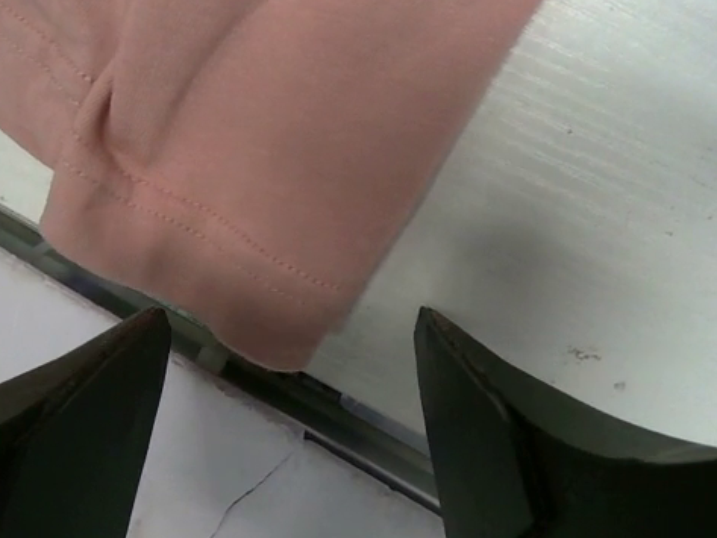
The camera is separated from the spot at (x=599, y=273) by 134 mm.
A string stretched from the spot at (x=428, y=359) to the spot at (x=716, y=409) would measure 67 mm.
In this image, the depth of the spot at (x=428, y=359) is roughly 137 mm.
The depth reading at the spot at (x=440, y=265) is 141 mm.
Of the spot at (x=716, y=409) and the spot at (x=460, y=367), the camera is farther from the spot at (x=716, y=409).
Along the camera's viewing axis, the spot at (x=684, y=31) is 113 mm out.
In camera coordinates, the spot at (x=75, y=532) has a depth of 90 mm.
